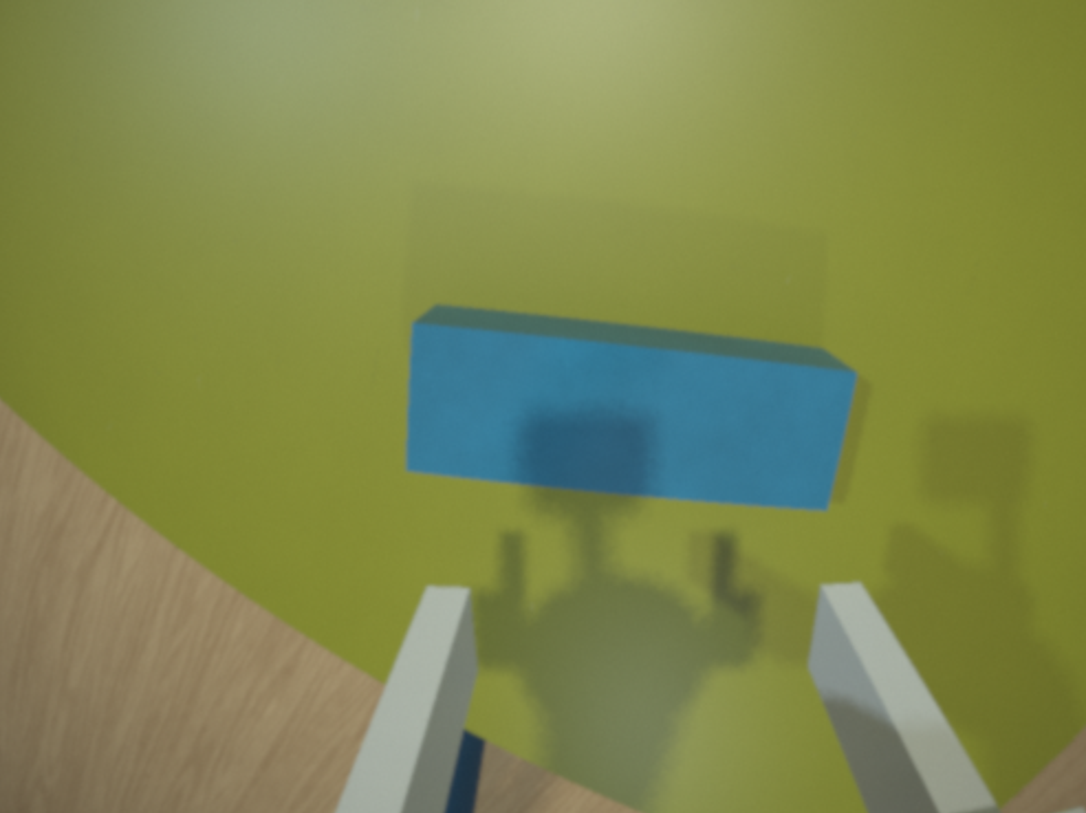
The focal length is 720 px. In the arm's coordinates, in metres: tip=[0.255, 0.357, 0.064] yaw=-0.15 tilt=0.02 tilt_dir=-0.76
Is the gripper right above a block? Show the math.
Block: pixel (624, 408)
Where the gripper would land: (624, 464)
Offset right in the image ≈ 0.000 m
Offset up in the image ≈ 0.020 m
Image right, in the arm's axes = (cos(yaw), sin(yaw)) = (cos(-0.15), sin(-0.15)) = (0.989, -0.149)
Image up, in the arm's axes = (-sin(yaw), cos(yaw)) = (0.149, 0.989)
Move = offset right * image right + offset up * image up = 0.000 * (0.989, -0.149) + 0.020 * (0.149, 0.989) = (0.003, 0.020) m
New position = tip + move = (0.255, 0.357) + (0.003, 0.020) = (0.258, 0.377) m
Distance to move = sqrt(0.003^2 + 0.020^2) = 0.02022 m
Lined up (within 0.02 m)? 0.02022 >= 0.02, so no
